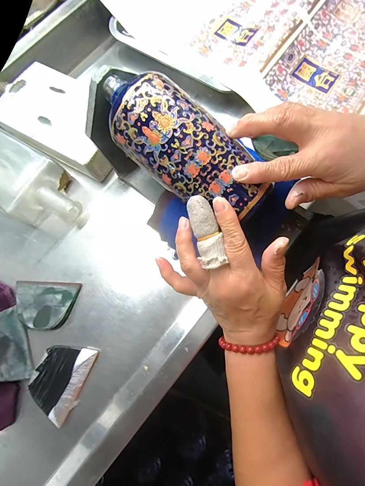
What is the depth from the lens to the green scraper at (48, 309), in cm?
31.5
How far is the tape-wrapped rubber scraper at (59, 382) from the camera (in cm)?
29.6
